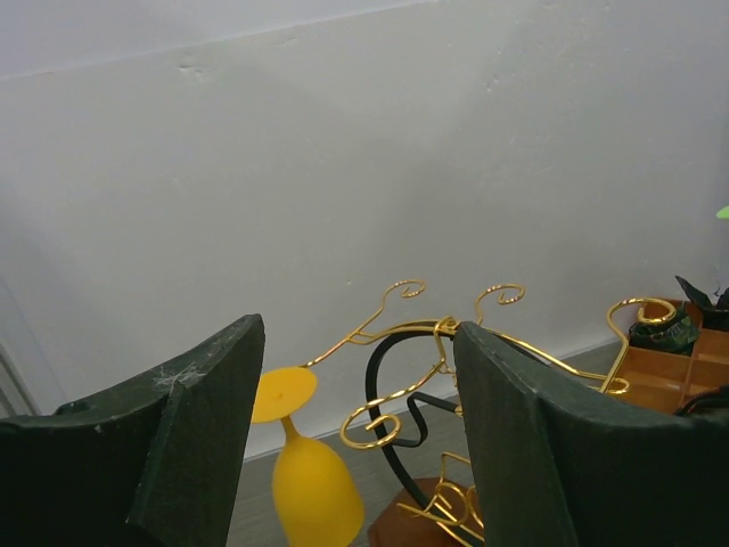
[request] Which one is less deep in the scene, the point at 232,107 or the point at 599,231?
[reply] That would be the point at 232,107.
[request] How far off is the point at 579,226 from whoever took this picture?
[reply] Approximately 720 millimetres.
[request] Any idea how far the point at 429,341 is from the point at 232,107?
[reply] approx 452 millimetres
